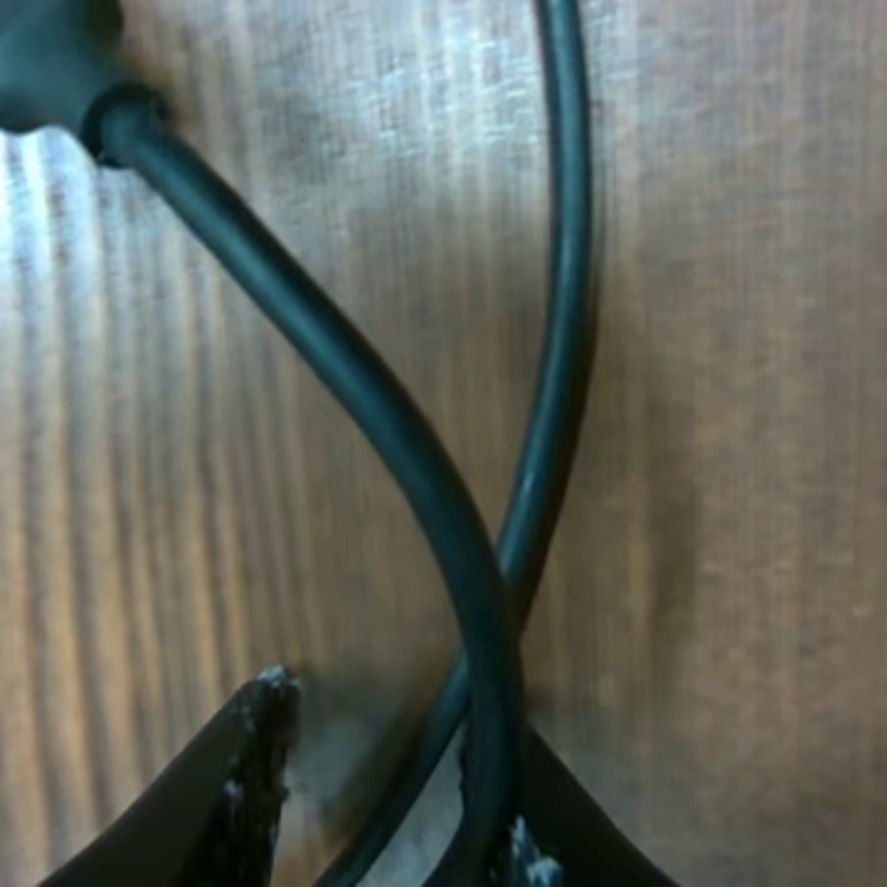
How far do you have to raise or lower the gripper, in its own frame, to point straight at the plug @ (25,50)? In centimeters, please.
Up 7.3 centimeters.
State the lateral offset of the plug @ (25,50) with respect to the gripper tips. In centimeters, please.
Left 3.2 centimeters.
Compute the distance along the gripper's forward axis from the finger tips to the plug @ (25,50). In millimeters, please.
12 millimeters.
